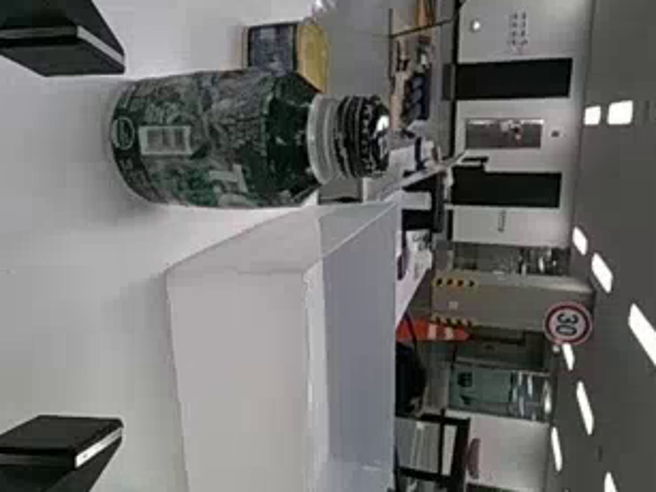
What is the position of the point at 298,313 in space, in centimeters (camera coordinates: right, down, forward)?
(-1.6, 3.6, 25.0)

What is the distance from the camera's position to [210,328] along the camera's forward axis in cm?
27.3

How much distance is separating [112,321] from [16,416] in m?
0.059

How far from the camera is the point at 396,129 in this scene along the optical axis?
461.3 cm

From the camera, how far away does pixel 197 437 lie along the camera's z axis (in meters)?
0.298

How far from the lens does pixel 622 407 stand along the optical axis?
5592 millimetres

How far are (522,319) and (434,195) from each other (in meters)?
7.471

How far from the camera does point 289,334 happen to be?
0.254 m

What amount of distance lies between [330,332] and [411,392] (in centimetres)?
140.9

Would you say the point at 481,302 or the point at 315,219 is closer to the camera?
the point at 315,219

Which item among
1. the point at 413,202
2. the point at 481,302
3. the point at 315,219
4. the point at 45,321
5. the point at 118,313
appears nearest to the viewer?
the point at 45,321

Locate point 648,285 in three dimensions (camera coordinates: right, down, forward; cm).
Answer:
(358.3, 44.3, 497.9)

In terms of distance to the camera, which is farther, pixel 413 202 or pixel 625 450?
pixel 625 450

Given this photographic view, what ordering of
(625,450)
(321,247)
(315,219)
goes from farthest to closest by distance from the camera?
1. (625,450)
2. (315,219)
3. (321,247)

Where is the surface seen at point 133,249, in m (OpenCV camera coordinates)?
(-0.104, 0.002, 0.253)

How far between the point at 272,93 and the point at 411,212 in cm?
132.8

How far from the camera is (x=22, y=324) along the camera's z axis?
19.6 centimetres

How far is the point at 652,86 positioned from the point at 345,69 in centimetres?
414.1

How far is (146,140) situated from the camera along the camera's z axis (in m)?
0.218

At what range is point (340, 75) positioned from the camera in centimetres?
335.6

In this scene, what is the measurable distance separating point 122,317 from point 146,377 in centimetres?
4.3

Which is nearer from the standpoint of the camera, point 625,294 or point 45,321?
point 45,321

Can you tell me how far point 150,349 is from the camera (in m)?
0.270
